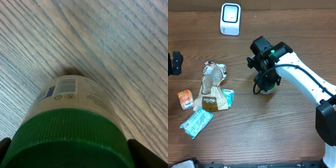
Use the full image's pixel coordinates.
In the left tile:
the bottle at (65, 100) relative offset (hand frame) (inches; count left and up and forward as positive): (0.2, 1.1, 0.2)
